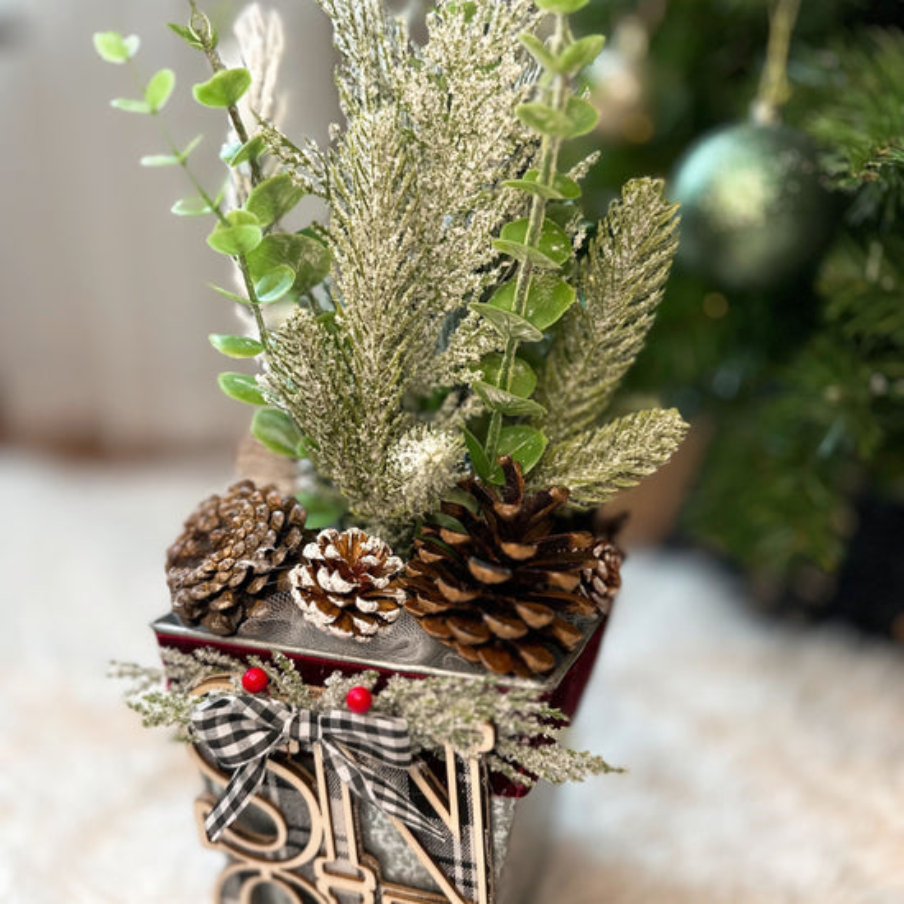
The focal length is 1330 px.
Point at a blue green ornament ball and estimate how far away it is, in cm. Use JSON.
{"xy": [751, 207], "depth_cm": 61.1}
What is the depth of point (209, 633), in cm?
46.1
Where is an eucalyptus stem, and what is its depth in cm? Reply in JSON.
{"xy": [530, 235], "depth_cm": 42.5}
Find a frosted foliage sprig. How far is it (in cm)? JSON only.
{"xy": [396, 697], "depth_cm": 44.1}
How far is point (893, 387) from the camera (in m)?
0.659
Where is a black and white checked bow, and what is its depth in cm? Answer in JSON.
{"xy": [336, 738], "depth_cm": 44.9}
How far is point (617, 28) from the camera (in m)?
0.764
